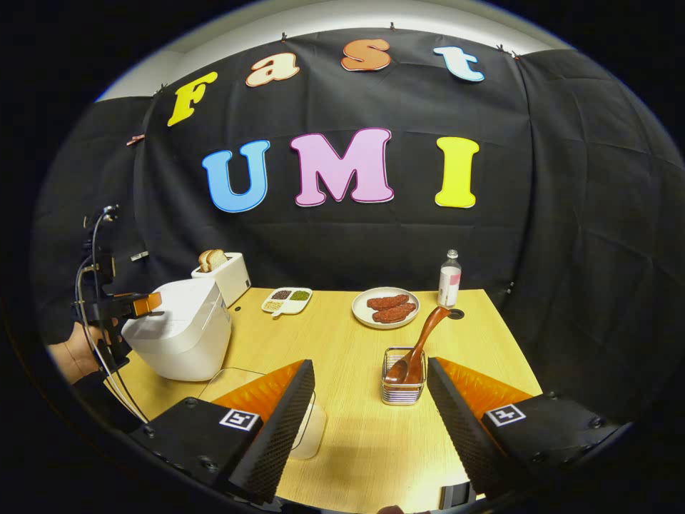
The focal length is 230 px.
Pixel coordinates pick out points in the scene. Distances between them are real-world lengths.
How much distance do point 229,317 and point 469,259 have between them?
0.871 metres

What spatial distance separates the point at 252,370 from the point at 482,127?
1144 mm

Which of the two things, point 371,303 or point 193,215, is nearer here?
point 371,303

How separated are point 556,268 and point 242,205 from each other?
124.2cm

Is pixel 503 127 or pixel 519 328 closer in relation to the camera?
pixel 503 127

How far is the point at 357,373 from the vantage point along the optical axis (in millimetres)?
423

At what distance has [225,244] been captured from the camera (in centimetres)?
87.5

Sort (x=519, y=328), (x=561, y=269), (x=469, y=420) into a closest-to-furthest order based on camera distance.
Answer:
(x=469, y=420)
(x=561, y=269)
(x=519, y=328)

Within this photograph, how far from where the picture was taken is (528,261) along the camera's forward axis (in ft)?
2.310

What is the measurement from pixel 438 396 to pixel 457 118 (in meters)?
0.931

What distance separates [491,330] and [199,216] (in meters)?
1.120

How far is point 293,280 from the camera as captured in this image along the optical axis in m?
0.942

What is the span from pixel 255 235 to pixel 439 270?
2.462ft

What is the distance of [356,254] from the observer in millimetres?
867

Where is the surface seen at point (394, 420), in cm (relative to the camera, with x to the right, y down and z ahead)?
(8.0, 32.0, 29.0)

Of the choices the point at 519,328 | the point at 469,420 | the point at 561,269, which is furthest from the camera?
the point at 519,328

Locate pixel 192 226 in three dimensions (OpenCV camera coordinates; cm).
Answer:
(-64.5, -14.8, 81.4)

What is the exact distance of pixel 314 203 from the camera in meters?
0.819

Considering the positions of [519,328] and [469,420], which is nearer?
[469,420]

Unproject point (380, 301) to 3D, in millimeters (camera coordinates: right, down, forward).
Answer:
(116, 156, 686)

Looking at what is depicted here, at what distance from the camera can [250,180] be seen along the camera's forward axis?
31.66 inches

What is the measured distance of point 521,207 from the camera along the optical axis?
69.1 centimetres

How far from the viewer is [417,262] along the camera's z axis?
841 millimetres
